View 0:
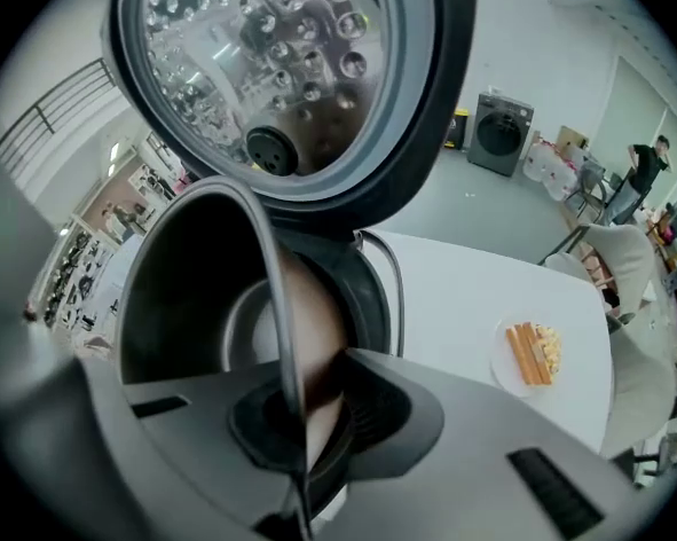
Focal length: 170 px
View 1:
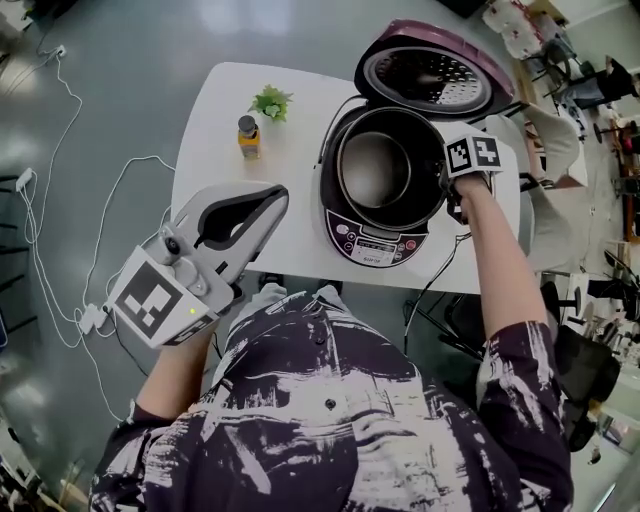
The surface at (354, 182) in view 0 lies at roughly 10.9cm from the camera.
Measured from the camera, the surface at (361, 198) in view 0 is 11.4cm away.
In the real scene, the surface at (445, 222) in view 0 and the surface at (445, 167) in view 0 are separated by 94.6cm, point to point.
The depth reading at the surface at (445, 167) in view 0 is 164.1cm.
